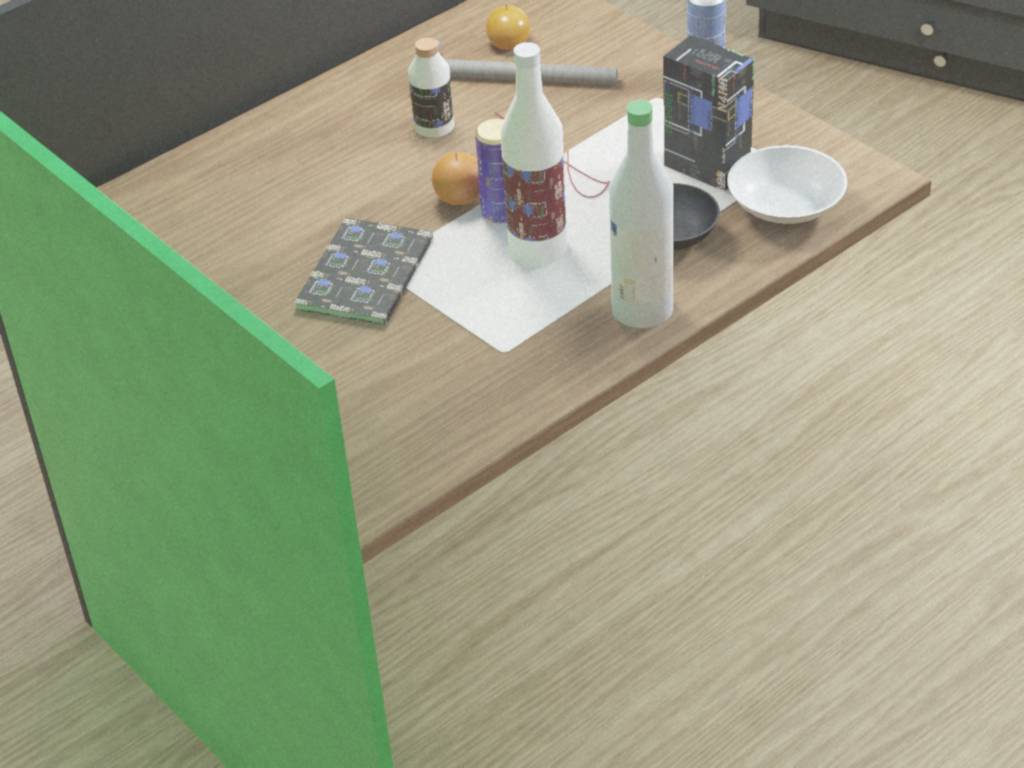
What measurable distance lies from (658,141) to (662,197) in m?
0.419

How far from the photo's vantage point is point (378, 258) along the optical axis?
2.606 meters

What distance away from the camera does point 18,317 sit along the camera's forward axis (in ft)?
8.960

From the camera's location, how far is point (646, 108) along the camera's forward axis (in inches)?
91.38

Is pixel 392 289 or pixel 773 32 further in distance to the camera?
pixel 773 32

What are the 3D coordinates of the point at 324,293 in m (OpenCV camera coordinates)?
(-0.236, -0.114, 2.560)

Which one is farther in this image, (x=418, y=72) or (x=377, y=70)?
(x=377, y=70)

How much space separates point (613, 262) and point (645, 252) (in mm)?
54

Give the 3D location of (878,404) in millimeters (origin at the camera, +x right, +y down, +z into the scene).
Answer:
(633, 35, 3514)

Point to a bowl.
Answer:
[787, 183]

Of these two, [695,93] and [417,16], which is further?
[417,16]

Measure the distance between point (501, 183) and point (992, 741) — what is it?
1.120 metres

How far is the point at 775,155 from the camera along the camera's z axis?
8.841ft

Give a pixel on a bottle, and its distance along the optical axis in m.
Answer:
(430, 90), 2.766 m

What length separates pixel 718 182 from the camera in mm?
2686

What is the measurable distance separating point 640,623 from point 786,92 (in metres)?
1.475

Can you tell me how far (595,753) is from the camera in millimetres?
2998

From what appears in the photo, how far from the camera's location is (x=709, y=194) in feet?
8.603

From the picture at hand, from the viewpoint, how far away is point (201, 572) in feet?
8.698
